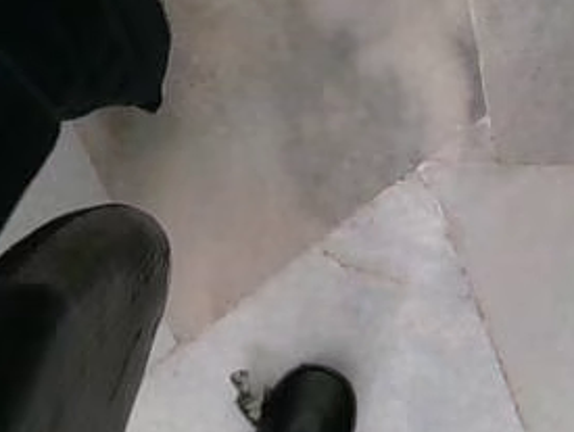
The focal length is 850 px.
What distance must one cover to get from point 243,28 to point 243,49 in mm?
16

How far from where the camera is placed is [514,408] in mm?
612

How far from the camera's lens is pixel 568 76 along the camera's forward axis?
2.004ft

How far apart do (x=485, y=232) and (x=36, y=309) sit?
570 mm

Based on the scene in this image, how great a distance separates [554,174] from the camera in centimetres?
61.1

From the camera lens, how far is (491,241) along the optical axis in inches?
24.23

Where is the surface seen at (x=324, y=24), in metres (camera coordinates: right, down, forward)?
(0.028, -0.144, 0.630)

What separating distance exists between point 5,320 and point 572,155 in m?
0.591

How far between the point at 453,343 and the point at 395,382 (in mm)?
53

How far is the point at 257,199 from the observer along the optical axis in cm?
63.3

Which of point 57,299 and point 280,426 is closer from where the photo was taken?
point 57,299

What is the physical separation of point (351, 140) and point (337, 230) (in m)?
0.068

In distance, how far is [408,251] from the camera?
24.47 inches

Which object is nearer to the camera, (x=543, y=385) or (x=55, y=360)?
(x=55, y=360)

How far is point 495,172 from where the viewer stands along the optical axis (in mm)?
616

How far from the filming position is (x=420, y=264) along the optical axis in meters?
0.620

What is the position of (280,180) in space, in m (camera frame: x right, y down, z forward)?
(-0.004, -0.027, 0.632)

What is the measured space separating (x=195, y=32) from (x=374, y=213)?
0.630ft

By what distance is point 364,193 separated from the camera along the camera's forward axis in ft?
2.052

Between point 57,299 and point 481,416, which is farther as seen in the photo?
point 481,416

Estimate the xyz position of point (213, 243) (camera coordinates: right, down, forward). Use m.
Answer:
(-0.054, 0.020, 0.635)
